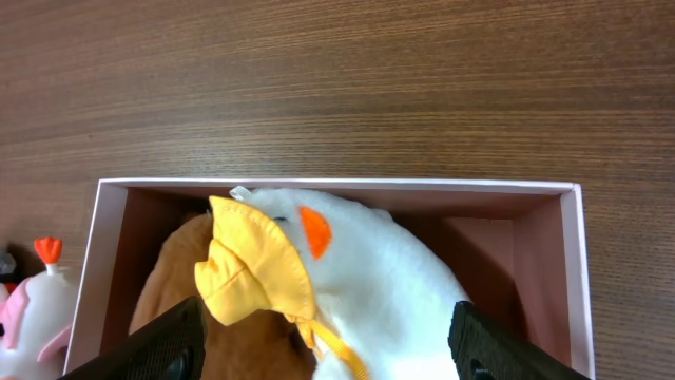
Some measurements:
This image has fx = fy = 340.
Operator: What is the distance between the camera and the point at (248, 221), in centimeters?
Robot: 12.6 cm
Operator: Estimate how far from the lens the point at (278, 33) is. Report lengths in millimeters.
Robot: 257 mm
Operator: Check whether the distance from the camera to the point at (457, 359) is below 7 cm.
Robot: no
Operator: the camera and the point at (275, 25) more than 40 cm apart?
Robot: no
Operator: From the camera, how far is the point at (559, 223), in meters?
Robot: 0.115 m
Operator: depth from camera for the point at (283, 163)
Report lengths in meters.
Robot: 0.234 m
